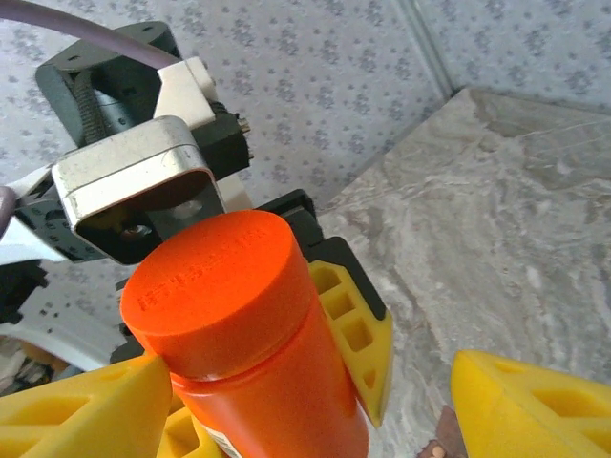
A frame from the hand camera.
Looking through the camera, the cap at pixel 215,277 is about 9 cm away.
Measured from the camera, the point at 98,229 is 11 cm away.
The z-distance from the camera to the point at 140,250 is 13 cm.
